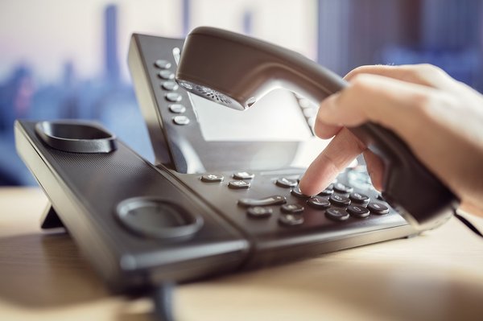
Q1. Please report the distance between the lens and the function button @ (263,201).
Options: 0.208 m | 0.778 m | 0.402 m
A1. 0.402 m

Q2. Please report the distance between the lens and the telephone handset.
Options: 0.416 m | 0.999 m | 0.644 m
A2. 0.416 m

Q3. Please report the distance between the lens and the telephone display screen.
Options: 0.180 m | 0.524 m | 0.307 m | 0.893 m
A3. 0.524 m

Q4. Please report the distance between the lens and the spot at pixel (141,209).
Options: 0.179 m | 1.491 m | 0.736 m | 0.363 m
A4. 0.363 m

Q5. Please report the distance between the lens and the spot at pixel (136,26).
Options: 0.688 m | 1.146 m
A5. 0.688 m

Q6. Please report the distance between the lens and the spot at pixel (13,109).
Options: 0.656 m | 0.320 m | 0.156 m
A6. 0.656 m

